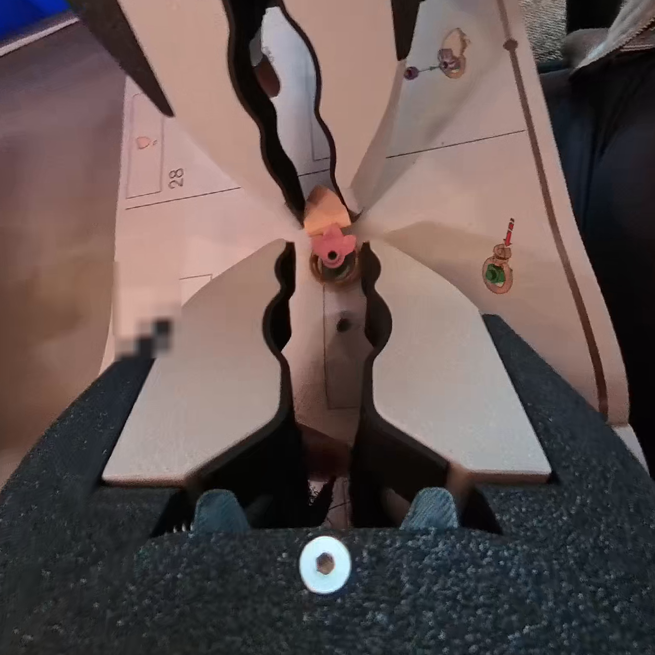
* **greater camera distance (the open instruction booklet at pixel (448,206), the spot at (77,94)):** The spot at (77,94).
* **range to the spot at (534,283):** 14 centimetres.
* **distance from the open instruction booklet at pixel (448,206) to the spot at (277,466):** 11 centimetres.
* **camera proximity the spot at (390,73) vs the spot at (277,466):** The spot at (277,466).
* **the spot at (34,323) depth from viewpoint:** 18 centimetres.
* **the spot at (512,554) vs the spot at (79,130) nearer:** The spot at (512,554).
